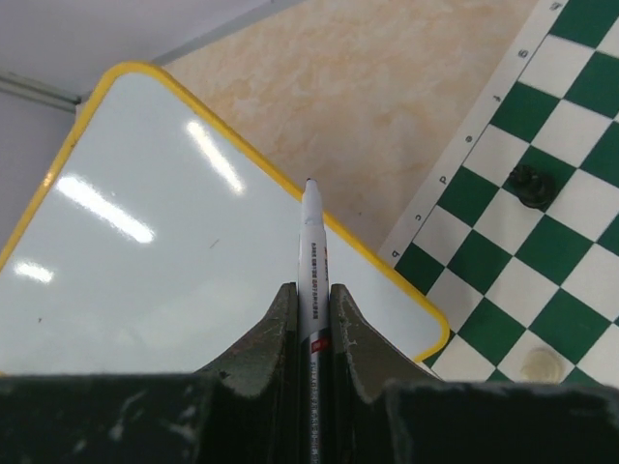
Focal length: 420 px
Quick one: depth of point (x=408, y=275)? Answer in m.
It's 0.350 m away.
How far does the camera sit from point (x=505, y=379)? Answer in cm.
Close to 29.3 cm.
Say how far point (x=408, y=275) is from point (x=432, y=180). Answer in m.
Just about 0.083 m.
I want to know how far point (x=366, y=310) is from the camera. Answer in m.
Its depth is about 0.292 m.
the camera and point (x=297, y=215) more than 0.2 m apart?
Yes
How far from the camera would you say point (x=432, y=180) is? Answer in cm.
Roughly 34.5 cm from the viewpoint.
